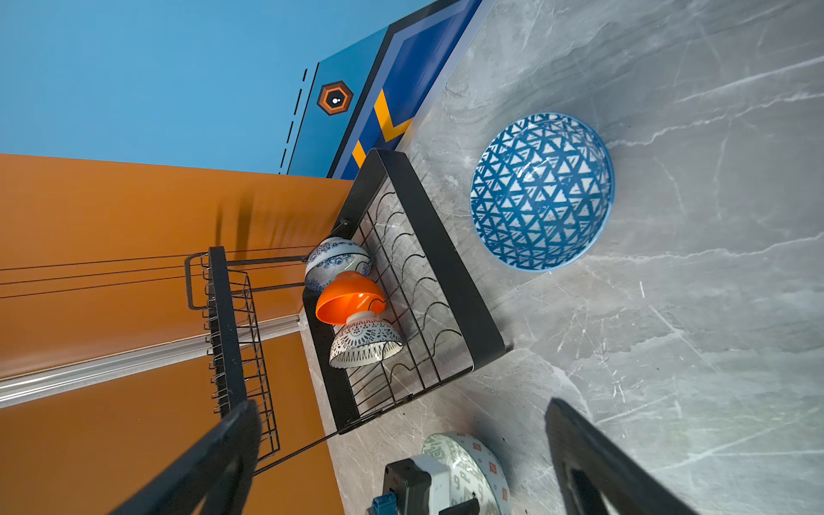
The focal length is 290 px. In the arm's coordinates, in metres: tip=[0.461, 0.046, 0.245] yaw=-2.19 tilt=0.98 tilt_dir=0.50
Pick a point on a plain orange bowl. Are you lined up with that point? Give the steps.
Plain orange bowl: pixel (350, 297)
Going straight down, the gripper lands at: (627, 299)
Gap right in the picture ≈ -0.355 m
Gap up in the picture ≈ -0.059 m
Picture right, in the arm's axes = (cos(yaw), sin(yaw)) = (cos(-2.19), sin(-2.19)) = (-0.580, -0.814)
Picture up, in the arm's axes = (-sin(yaw), cos(yaw)) = (0.814, -0.580)
Move = gap right × picture right + gap up × picture up = -0.355 × (-0.580, -0.814) + (-0.059) × (0.814, -0.580) = (0.158, 0.323) m
Target = tip + move = (0.461, 0.046) + (0.158, 0.323) = (0.619, 0.369) m
Length of the move = √(0.158² + 0.323²) = 0.360 m
Lined up (within 0.02 m)? 0.360 ≥ 0.02, so no
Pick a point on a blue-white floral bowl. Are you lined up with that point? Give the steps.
Blue-white floral bowl: pixel (335, 262)
Going straight down, the gripper lands at: (627, 299)
Gap right in the picture ≈ -0.356 m
Gap up in the picture ≈ -0.003 m
Picture right, in the arm's axes = (cos(yaw), sin(yaw)) = (cos(-2.19), sin(-2.19)) = (-0.580, -0.814)
Picture up, in the arm's axes = (-sin(yaw), cos(yaw)) = (0.814, -0.580)
Move = gap right × picture right + gap up × picture up = -0.356 × (-0.580, -0.814) + (-0.003) × (0.814, -0.580) = (0.204, 0.292) m
Target = tip + move = (0.461, 0.046) + (0.204, 0.292) = (0.665, 0.338) m
Length of the move = √(0.204² + 0.292²) = 0.356 m
Lined up (within 0.02 m)? 0.356 ≥ 0.02, so no
